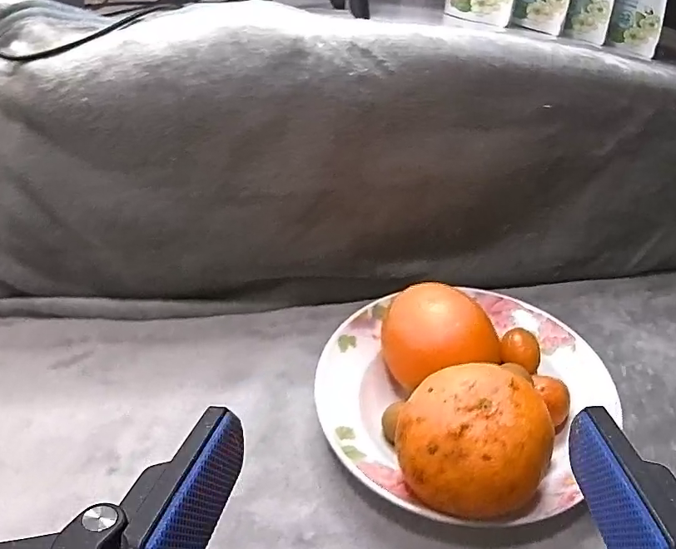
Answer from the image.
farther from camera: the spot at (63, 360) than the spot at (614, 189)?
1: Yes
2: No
2
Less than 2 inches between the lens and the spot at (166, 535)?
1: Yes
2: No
2
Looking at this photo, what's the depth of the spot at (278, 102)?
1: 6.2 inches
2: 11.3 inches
2
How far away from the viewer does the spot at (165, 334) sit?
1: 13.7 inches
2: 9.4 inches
1
